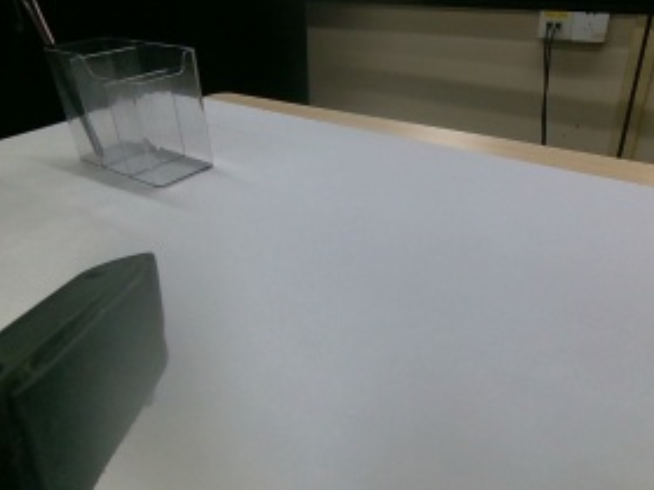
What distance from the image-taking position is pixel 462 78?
152.8cm

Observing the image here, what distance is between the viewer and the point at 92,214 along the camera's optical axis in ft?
1.289

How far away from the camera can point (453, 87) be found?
156.1 centimetres

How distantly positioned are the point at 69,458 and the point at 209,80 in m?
1.207

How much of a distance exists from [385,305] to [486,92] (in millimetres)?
1406

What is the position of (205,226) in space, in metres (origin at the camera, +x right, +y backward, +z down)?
(-0.084, -0.364, -0.013)

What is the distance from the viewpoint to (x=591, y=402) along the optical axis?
20.4 cm

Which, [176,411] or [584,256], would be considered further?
[584,256]

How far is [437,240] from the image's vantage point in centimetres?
32.4

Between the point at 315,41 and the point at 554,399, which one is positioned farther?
the point at 315,41

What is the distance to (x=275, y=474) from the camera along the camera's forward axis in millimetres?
191

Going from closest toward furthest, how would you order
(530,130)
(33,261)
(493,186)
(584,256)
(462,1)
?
(584,256) → (33,261) → (493,186) → (462,1) → (530,130)

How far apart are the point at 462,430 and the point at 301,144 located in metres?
0.349

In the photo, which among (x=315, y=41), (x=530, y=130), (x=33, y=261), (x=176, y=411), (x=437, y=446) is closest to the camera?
(x=437, y=446)

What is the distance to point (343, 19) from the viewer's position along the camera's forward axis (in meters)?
1.673

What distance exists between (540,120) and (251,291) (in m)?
1.395

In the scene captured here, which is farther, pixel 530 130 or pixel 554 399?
pixel 530 130

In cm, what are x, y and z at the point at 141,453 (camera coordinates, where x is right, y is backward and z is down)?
(-7.2, -20.6, 8.2)

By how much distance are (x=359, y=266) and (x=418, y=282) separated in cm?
3.8

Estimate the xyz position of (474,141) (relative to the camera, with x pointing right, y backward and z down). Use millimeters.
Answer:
(157, -527, -109)

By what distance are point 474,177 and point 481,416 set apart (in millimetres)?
244

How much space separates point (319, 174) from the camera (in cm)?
42.8

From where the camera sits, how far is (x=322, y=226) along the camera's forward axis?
35.2 cm
